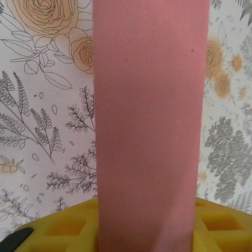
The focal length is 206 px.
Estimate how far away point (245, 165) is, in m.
0.332
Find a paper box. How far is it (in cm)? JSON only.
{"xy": [147, 105], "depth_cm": 5.5}
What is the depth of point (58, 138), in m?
0.154
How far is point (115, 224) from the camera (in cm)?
6.1
